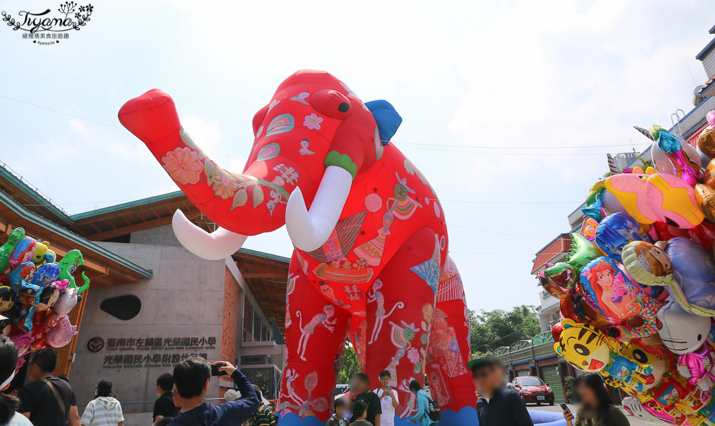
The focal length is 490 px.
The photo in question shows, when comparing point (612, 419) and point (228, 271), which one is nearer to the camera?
point (612, 419)

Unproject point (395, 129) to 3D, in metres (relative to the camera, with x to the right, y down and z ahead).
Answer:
(0.37, -0.81, 4.80)

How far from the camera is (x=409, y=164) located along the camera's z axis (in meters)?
5.03

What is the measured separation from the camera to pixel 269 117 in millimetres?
4199

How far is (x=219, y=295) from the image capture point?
50.2 feet

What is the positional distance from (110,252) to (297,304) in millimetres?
9797

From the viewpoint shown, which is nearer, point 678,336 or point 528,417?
point 528,417

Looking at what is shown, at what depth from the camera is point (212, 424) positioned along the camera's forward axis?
197 centimetres

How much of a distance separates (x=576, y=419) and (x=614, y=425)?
0.83 feet

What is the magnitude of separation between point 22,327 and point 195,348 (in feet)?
30.4

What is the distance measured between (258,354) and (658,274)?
16.0 metres

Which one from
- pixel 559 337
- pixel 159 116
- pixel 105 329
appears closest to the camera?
pixel 159 116

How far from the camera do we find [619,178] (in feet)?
9.95

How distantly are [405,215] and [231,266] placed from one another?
509 inches

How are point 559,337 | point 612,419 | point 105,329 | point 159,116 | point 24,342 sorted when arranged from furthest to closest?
point 105,329 → point 24,342 → point 559,337 → point 159,116 → point 612,419

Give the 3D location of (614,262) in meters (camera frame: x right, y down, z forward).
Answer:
(1.71, 0.33, 3.26)

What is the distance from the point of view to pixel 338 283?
450 centimetres

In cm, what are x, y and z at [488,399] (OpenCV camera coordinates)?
(72, 102, 268)

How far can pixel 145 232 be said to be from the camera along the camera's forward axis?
656 inches

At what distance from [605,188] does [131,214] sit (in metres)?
15.8

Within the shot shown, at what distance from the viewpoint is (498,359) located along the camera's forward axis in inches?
110

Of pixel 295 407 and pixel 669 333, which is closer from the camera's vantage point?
pixel 669 333

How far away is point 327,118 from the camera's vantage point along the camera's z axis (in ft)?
13.8
